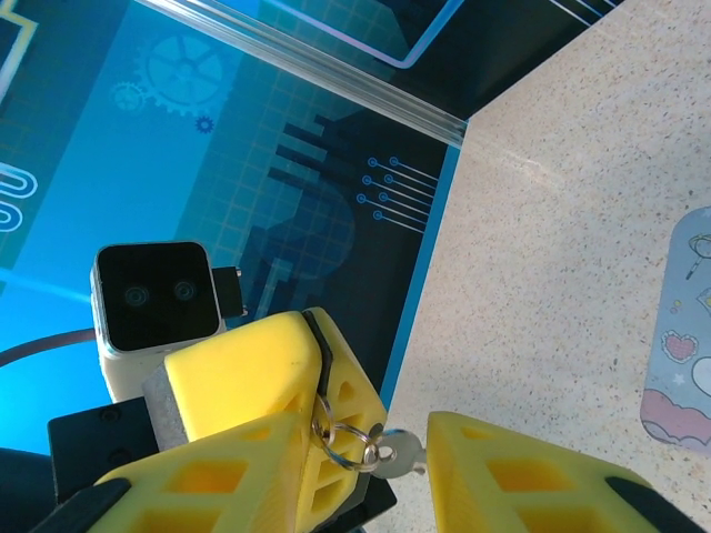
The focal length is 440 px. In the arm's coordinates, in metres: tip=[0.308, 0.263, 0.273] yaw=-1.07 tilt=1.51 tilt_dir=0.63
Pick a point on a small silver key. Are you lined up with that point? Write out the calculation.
Small silver key: at (402, 450)
Going straight down, the gripper lands at: (363, 432)
Error right in the image: about -0.001 m
Error up in the image: about 0.000 m
Image right, in the arm's axes = (cos(yaw), sin(yaw)) = (cos(-1.07), sin(-1.07)) = (0.480, -0.877)
Image up, in the arm's axes = (-sin(yaw), cos(yaw)) = (0.877, 0.480)
Move = error right * image right + error up * image up = -0.001 * (0.480, -0.877) + 0.000 * (0.877, 0.480) = (0.000, 0.001) m
Target = tip + move = (0.308, 0.263) + (0.000, 0.001) = (0.308, 0.264) m
Length of the move = sqrt(0.000^2 + 0.001^2) = 0.001 m
Lined up (within 0.02 m)? 0.001 < 0.02, so yes
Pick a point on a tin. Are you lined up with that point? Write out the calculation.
Tin: at (683, 355)
Going straight down, the gripper lands at: (363, 432)
Error right in the image: about -0.003 m
Error up in the image: about 0.101 m
Image right, in the arm's axes = (cos(yaw), sin(yaw)) = (cos(-1.07), sin(-1.07)) = (0.480, -0.877)
Image up, in the arm's axes = (-sin(yaw), cos(yaw)) = (0.877, 0.480)
Move = error right * image right + error up * image up = -0.003 * (0.480, -0.877) + 0.101 * (0.877, 0.480) = (0.087, 0.051) m
Target = tip + move = (0.308, 0.263) + (0.087, 0.051) = (0.395, 0.314) m
Length of the move = sqrt(0.087^2 + 0.051^2) = 0.101 m
Lined up (within 0.02 m)? 0.101 >= 0.02, so no
